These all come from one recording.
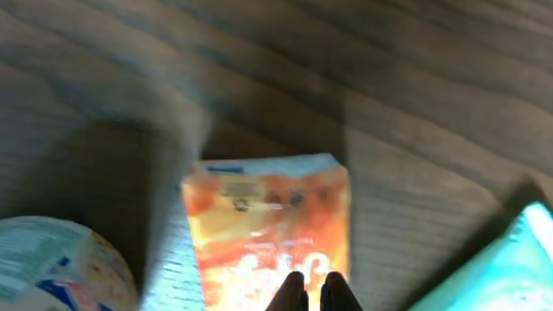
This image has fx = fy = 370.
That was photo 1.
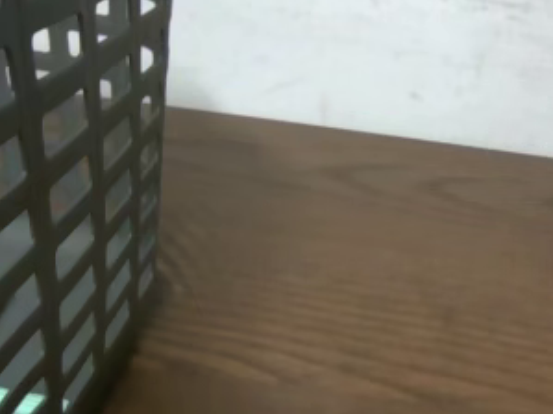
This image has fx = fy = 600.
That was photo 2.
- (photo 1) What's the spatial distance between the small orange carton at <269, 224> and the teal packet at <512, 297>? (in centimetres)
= 10.9
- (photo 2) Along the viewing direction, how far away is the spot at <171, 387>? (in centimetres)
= 31.7
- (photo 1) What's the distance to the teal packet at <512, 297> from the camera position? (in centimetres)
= 14.0
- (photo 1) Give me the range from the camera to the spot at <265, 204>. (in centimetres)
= 11.4
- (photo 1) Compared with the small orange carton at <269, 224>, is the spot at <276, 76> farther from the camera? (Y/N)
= Y.
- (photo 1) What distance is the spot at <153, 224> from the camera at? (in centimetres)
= 14.5
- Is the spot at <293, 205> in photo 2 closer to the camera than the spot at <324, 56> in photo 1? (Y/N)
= N.
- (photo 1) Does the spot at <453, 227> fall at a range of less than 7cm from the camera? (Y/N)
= N.
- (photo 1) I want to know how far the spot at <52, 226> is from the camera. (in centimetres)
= 13.4
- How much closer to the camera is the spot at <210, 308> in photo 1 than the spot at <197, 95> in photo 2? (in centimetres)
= 51.9
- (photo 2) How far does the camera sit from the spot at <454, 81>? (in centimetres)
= 57.5
